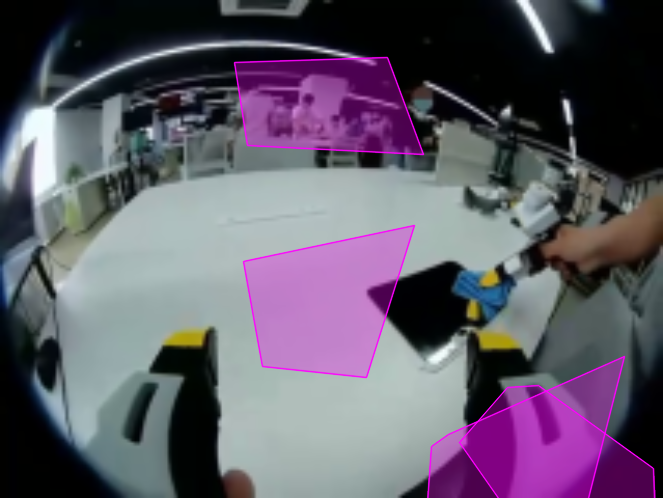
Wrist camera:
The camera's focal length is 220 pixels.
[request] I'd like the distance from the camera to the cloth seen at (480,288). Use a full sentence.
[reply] The camera sees the cloth seen at (480,288) at a depth of 325 mm.
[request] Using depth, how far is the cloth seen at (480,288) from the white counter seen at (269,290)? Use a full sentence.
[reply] Measured in 3D, the distance from the cloth seen at (480,288) to the white counter seen at (269,290) is 360 mm.
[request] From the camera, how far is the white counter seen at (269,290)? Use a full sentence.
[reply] Measured from the camera, the white counter seen at (269,290) is 337 mm away.
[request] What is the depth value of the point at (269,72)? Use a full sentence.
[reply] The point at (269,72) lies at roughly 3686 mm from the camera.
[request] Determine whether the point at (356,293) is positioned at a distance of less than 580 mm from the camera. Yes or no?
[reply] Yes
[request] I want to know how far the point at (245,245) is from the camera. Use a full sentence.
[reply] The point at (245,245) is at a depth of 461 mm.
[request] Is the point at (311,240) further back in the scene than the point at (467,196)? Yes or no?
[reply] No
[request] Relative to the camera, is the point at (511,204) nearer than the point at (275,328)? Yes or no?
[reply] No
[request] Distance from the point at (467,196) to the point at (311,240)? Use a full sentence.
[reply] The point at (311,240) and the point at (467,196) sit about 732 mm from each other.
